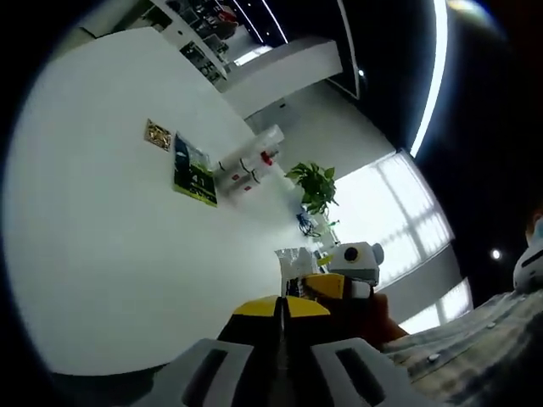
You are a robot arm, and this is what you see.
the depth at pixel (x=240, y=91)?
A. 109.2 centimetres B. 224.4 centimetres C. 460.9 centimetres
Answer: B
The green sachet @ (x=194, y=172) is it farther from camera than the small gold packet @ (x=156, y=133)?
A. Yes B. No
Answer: A
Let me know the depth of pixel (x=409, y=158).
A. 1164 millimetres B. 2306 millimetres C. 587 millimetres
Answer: B
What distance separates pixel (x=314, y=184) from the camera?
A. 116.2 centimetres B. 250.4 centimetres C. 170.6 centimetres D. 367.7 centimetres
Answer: A
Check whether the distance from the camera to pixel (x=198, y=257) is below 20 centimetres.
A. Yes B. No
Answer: B
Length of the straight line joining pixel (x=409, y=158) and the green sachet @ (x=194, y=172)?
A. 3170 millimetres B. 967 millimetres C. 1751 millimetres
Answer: A
